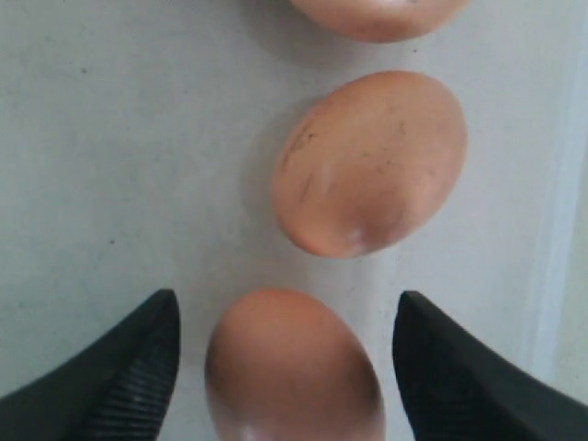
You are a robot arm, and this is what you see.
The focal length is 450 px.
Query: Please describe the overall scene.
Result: Three rounded, orange-brown objects lie on a pale grey surface marked with a few small dark specks, and the ones at the top and bottom are cut off by the frame. Two dark, out-of-focus shapes intrude from the lower part of the view. A lighter strip runs along the right side.
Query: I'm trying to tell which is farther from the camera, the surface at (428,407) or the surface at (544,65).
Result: the surface at (544,65)
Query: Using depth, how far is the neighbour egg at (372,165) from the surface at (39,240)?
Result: 9.2 centimeters
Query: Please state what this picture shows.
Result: The picture shows smooth, rounded, orange-brown objects resembling eggs or small potatoes on a pale grey surface.
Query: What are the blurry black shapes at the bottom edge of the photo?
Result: They appear to be the fingers of the gripper.
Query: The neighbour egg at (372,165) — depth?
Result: 10.5 centimeters
